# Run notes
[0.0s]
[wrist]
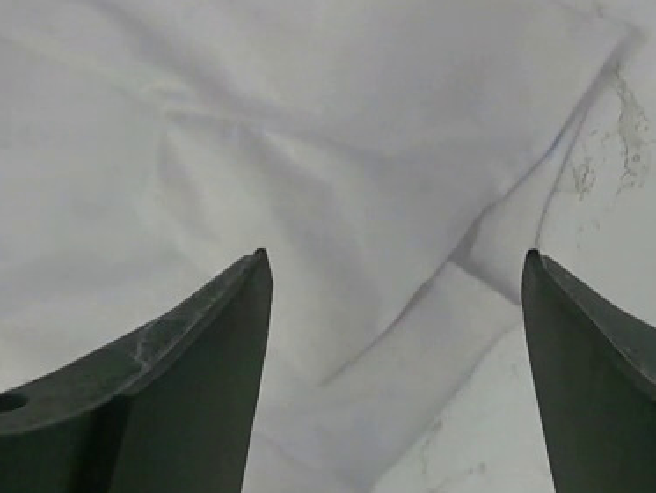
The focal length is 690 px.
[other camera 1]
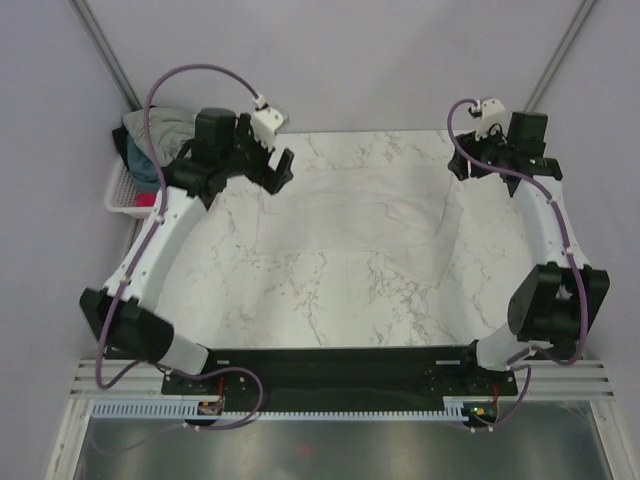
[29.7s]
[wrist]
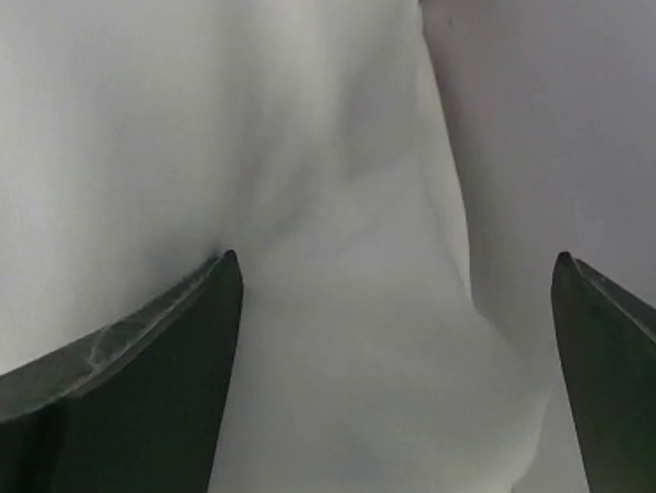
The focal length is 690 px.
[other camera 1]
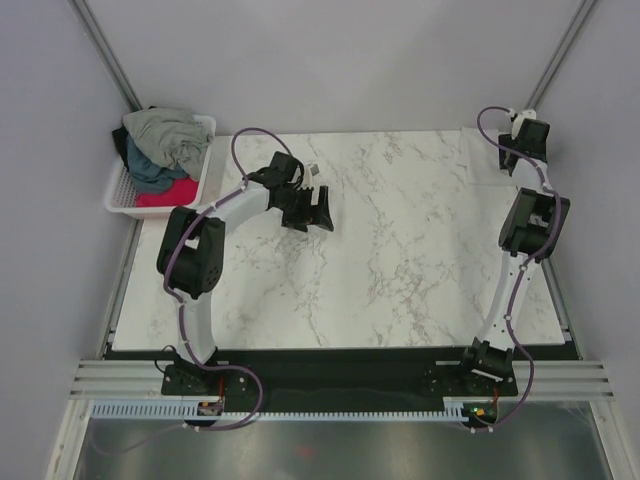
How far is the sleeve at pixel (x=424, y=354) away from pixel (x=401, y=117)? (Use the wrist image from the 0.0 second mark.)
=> About 13.0 centimeters apart.
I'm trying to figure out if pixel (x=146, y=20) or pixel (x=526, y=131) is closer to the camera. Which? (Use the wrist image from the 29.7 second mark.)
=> Pixel (x=146, y=20).
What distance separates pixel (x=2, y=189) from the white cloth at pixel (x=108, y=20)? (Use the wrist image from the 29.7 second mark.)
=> Around 3.8 centimeters, point to point.
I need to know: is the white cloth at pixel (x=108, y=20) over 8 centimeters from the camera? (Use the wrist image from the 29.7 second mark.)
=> Yes.
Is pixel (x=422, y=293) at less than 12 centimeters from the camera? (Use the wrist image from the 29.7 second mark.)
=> No.
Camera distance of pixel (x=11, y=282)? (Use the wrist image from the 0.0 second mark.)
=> Depth: 39.7 centimeters.
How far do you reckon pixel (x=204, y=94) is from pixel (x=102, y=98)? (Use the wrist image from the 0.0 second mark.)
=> I get 5.8 centimeters.
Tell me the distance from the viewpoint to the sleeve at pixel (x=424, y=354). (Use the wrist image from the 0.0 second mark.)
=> It's about 37.2 centimeters away.
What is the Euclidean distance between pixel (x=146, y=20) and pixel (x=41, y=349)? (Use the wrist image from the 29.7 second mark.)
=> About 6.7 centimeters, straight-line.
